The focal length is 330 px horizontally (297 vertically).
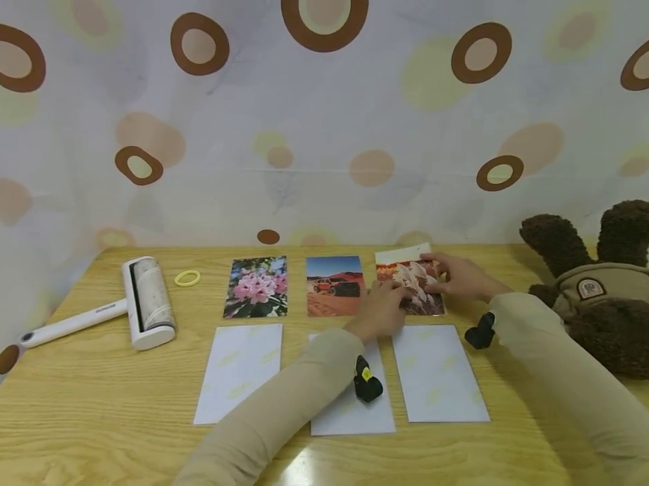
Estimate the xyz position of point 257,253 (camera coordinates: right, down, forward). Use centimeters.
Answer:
(-13.4, 2.3, 66.5)

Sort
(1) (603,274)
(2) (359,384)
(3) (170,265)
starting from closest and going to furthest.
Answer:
(2) (359,384) < (1) (603,274) < (3) (170,265)

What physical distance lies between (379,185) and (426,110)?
148mm

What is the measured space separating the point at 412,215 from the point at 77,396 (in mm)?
586

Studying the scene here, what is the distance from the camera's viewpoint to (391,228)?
0.646 metres

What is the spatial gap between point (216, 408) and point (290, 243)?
348 mm

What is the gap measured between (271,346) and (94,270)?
1.267ft

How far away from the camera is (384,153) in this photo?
530 millimetres

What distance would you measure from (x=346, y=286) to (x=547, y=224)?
0.353 meters

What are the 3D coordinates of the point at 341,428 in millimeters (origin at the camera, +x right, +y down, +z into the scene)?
(21, 248, 402)

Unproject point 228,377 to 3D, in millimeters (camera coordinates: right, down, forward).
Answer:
(-130, 203, 452)

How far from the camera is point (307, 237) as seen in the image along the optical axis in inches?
26.28

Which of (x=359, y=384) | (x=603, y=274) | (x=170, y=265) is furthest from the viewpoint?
(x=170, y=265)

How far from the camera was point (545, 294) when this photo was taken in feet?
1.749

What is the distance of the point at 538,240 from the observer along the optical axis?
1.843ft

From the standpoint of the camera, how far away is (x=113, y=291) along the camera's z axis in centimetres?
58.3

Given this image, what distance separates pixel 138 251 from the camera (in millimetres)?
665

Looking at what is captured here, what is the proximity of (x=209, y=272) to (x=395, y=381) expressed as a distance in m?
0.380

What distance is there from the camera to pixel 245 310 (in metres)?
0.546

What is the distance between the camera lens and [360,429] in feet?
1.323

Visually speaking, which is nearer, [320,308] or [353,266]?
[320,308]

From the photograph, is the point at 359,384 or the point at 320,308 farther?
the point at 320,308

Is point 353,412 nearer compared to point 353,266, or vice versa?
point 353,412
